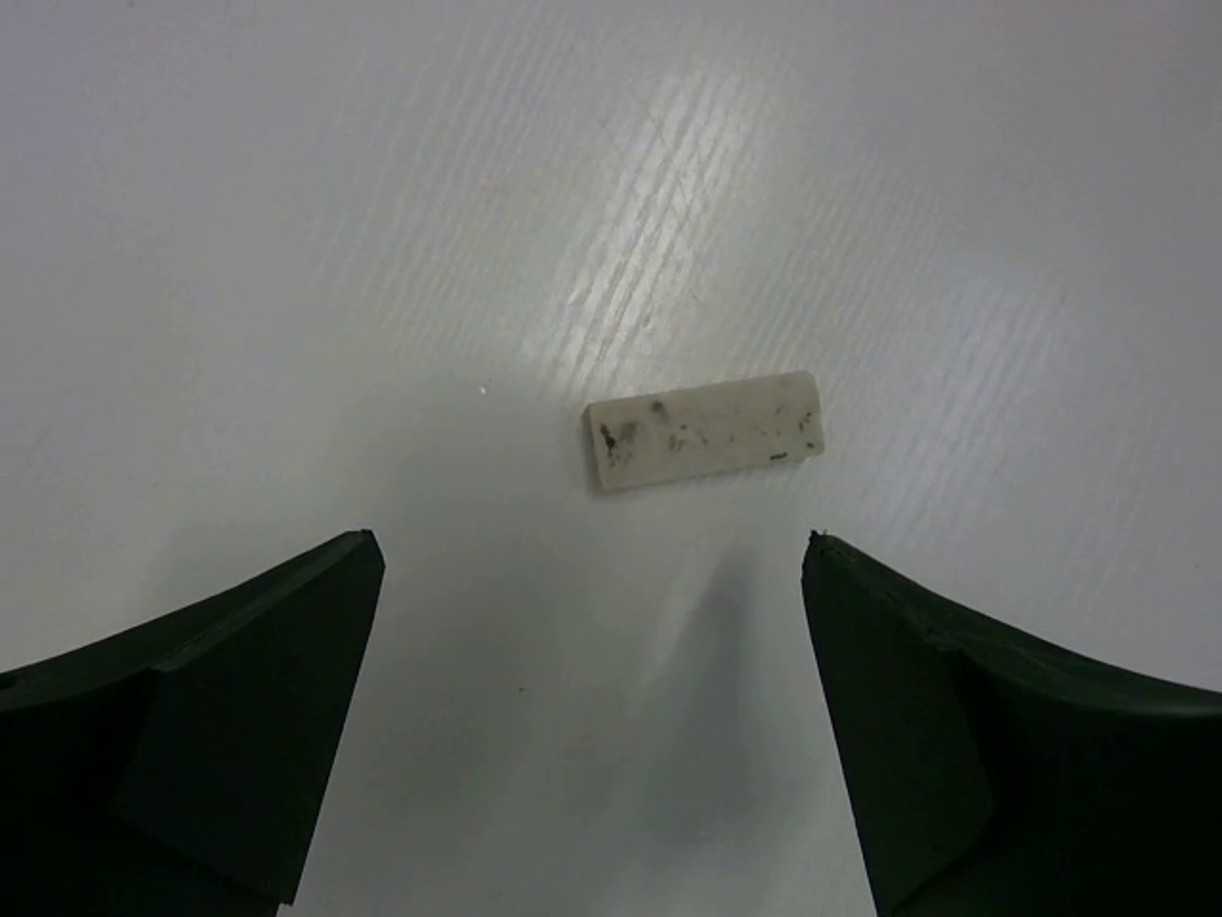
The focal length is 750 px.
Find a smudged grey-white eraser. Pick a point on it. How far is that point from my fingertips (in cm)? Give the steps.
Where the fingertips would meet: at (584, 552), depth ≈ 14.9 cm
Smudged grey-white eraser: at (705, 432), depth ≈ 17.2 cm
Ahead = object depth − fingertip depth = 17.2 − 14.9 = 2.3 cm
Right of the fingertips ≈ 2.7 cm
Down from the fingertips ≈ -2.5 cm
Distance = √(ahead² + right² + down²) = √(2.3² + 2.7² + (-2.5)²) = 4.3 cm
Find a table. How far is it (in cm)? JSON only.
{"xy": [289, 230], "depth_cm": 17.0}
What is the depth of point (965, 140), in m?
0.187
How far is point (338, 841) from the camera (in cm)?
17.6
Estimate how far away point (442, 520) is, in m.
0.176
